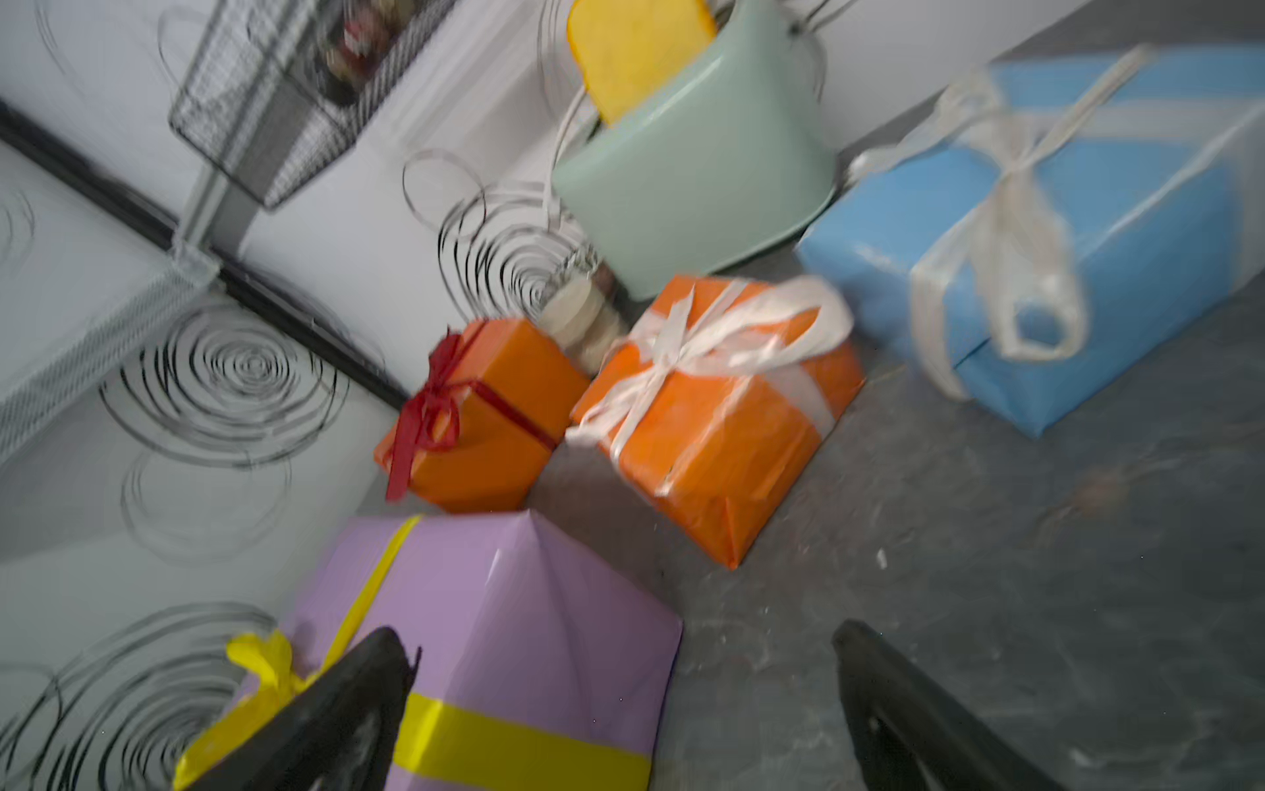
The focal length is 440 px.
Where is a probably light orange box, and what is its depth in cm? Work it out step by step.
Location: (476, 476)
Edge pixels: (427, 384), (551, 450)
Apparent size = √((551 − 427)² + (450 − 384)²) = 140 px
Physical size ≈ 13.9 cm
Depth = focal length × physical size ÷ apparent size = 440 × 13.9 ÷ 140 = 43.7 cm
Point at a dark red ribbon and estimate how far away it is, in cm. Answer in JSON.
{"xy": [432, 402], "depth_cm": 41.9}
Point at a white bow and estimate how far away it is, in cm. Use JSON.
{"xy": [718, 347], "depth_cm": 24.6}
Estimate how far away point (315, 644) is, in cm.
24.7
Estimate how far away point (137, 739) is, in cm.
54.4
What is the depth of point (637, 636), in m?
0.231
